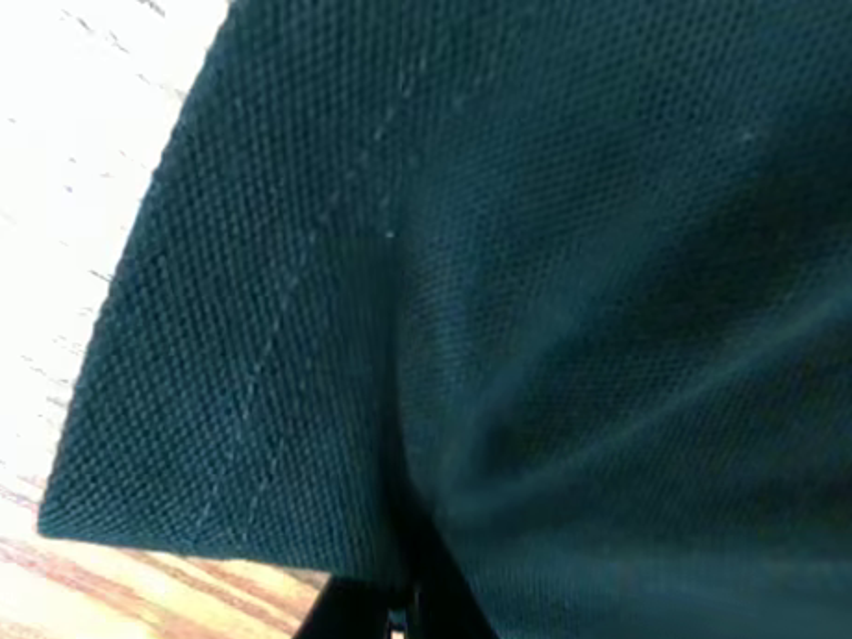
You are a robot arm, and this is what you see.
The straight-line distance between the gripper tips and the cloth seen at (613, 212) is 0.06 meters.
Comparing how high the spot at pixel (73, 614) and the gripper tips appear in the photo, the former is lower.
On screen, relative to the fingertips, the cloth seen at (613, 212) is higher.
